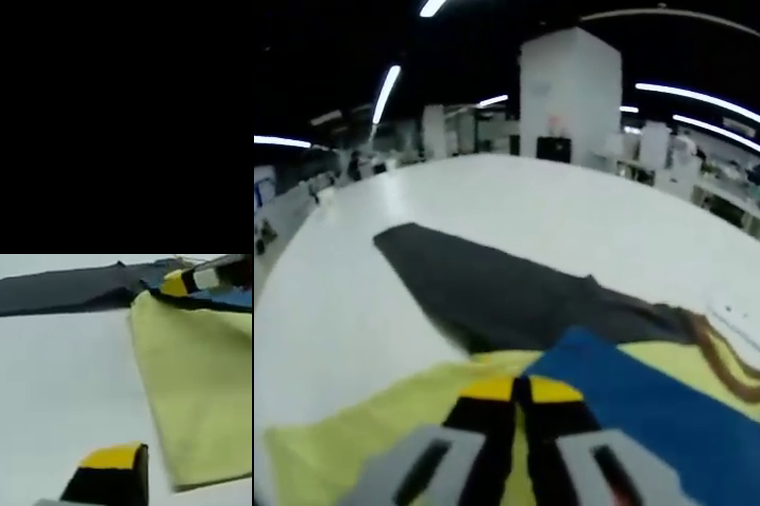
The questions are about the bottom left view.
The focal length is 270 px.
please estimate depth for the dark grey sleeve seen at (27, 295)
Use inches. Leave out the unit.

13.6

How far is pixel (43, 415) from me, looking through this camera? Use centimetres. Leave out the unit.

21.8

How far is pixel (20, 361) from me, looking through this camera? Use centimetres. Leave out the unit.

26.1

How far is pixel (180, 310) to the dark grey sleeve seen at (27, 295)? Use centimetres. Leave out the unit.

21.5

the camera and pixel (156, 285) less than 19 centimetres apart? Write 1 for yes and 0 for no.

0

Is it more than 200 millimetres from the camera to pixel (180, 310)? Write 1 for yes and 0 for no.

1

